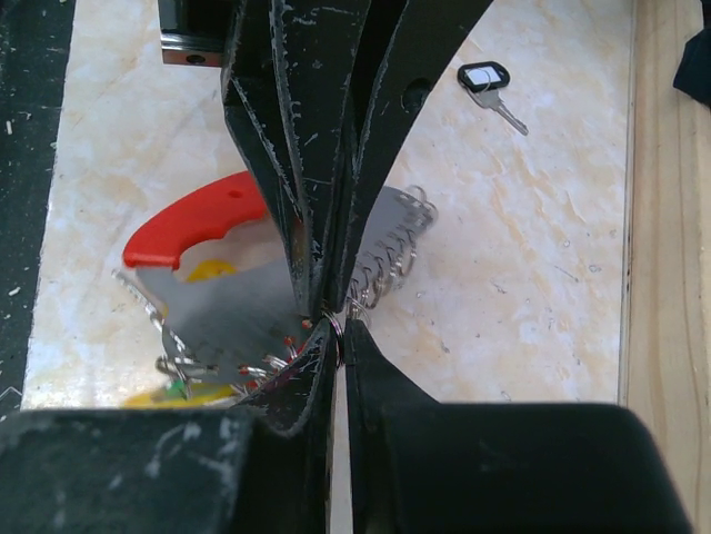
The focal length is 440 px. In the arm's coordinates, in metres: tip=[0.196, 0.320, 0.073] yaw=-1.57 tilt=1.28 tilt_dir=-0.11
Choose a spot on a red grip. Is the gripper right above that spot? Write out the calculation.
Red grip: at (203, 216)
Spot straight below the gripper: (300, 361)
Gap right in the image ≈ -0.052 m
Gap up in the image ≈ 0.058 m
Image right, in the arm's axes = (cos(yaw), sin(yaw)) = (cos(-1.57), sin(-1.57)) = (0.001, -1.000)
Image up, in the arm's axes = (-sin(yaw), cos(yaw)) = (1.000, 0.001)
Move = gap right × image right + gap up × image up = -0.052 × (0.001, -1.000) + 0.058 × (1.000, 0.001) = (0.058, 0.052) m
New position = tip + move = (0.196, 0.320) + (0.058, 0.052) = (0.254, 0.372) m
Distance to move = √(0.058² + 0.052²) = 0.078 m
Lined up (within 0.02 m)? 0.078 ≥ 0.02, so no
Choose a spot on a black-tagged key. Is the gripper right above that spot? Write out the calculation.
Black-tagged key: at (487, 75)
Spot straight below the gripper: (300, 361)
Gap right in the image ≈ 0.120 m
Gap up in the image ≈ 0.207 m
Image right, in the arm's axes = (cos(yaw), sin(yaw)) = (cos(-1.57), sin(-1.57)) = (0.001, -1.000)
Image up, in the arm's axes = (-sin(yaw), cos(yaw)) = (1.000, 0.001)
Move = gap right × image right + gap up × image up = 0.120 × (0.001, -1.000) + 0.207 × (1.000, 0.001) = (0.207, -0.120) m
New position = tip + move = (0.196, 0.320) + (0.207, -0.120) = (0.403, 0.200) m
Distance to move = √(0.207² + (-0.120)²) = 0.239 m
Lined up (within 0.02 m)? 0.239 ≥ 0.02, so no
